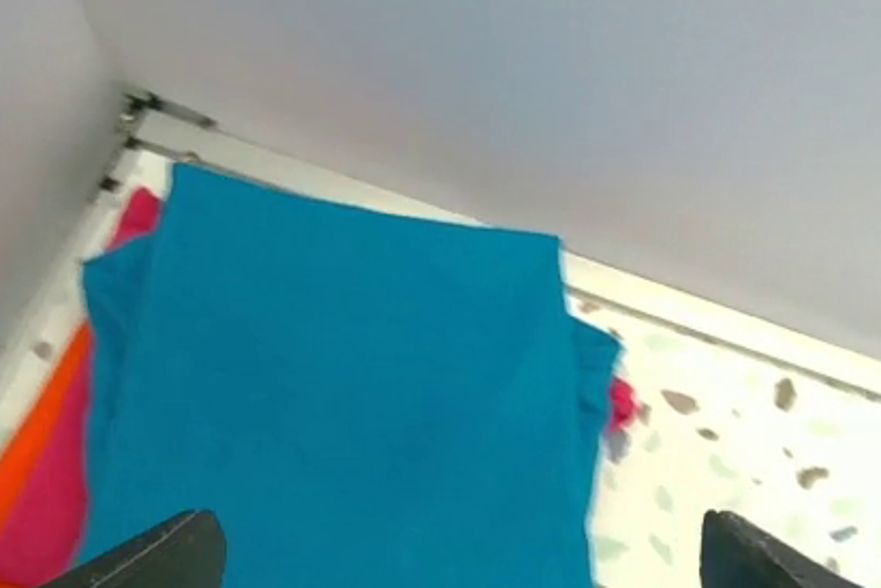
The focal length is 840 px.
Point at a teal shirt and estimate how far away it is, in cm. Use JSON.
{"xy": [341, 428], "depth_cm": 36.6}
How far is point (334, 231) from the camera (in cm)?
41.4
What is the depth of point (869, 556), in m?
0.43
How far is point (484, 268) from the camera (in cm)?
41.8
